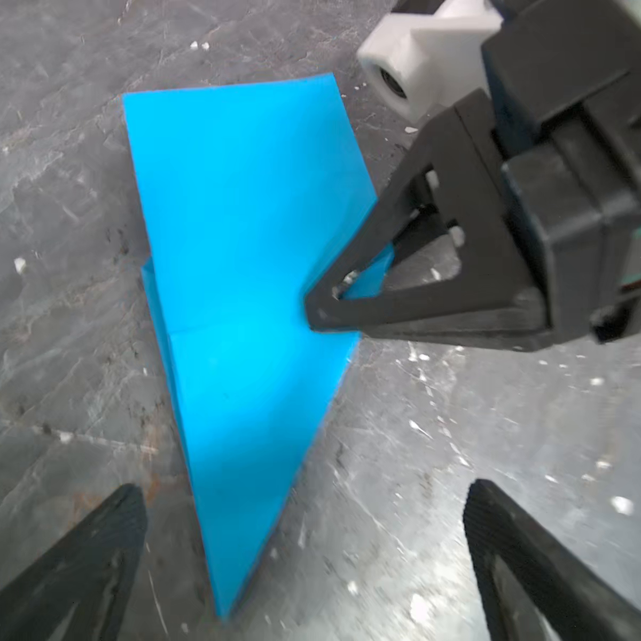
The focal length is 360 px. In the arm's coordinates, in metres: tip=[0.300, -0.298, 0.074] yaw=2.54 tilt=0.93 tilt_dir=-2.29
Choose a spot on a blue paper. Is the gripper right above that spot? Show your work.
Blue paper: at (248, 163)
Spot straight below the gripper: (281, 504)
Gap right in the image ≈ -0.021 m
Gap up in the image ≈ 0.130 m
Image right, in the arm's axes = (cos(yaw), sin(yaw)) = (cos(2.54), sin(2.54)) = (-0.824, 0.566)
Image up, in the arm's axes = (-sin(yaw), cos(yaw)) = (-0.566, -0.824)
Move = gap right · image right + gap up · image up = -0.021 · (-0.824, 0.566) + 0.130 · (-0.566, -0.824) = (-0.056, -0.119) m
New position = tip + move = (0.300, -0.298) + (-0.056, -0.119) = (0.244, -0.417) m
Distance to move = √((-0.056)² + (-0.119)²) = 0.132 m
Lined up (within 0.02 m)? 0.132 ≥ 0.02, so no
